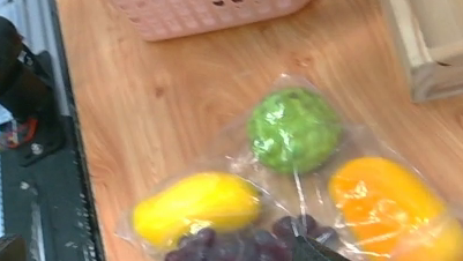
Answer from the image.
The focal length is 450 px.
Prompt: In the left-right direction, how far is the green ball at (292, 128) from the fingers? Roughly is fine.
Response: right: 0.10 m

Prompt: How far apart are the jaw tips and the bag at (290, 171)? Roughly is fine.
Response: about 0.25 m

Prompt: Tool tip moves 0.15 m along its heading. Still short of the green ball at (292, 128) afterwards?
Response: yes

